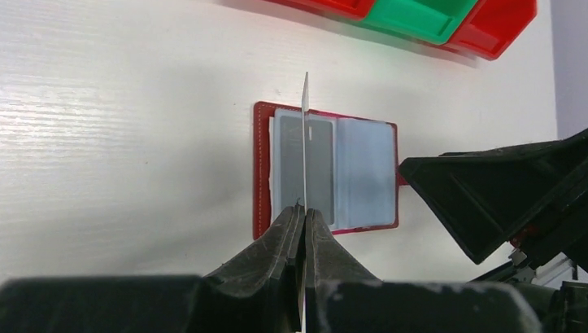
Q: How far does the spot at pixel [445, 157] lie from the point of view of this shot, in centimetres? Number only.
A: 22.1
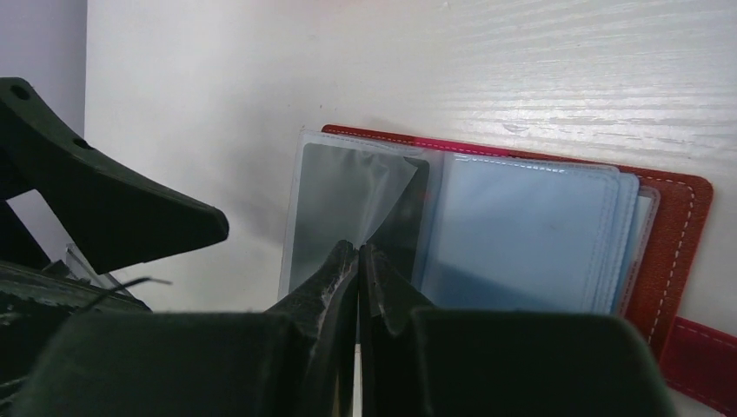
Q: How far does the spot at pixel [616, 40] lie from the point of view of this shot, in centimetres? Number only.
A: 11.8
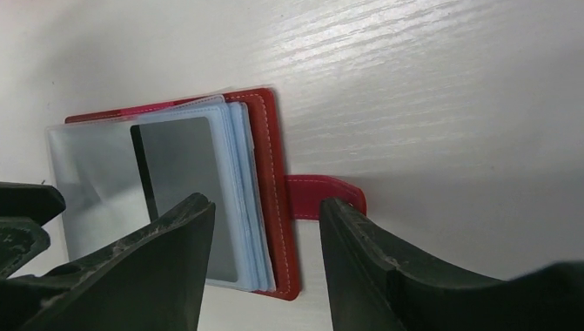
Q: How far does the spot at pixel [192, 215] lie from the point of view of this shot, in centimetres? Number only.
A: 11.7
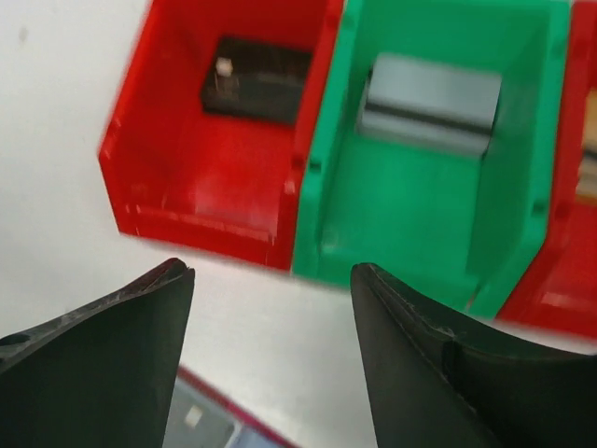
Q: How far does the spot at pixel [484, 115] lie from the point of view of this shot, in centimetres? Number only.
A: 27.0
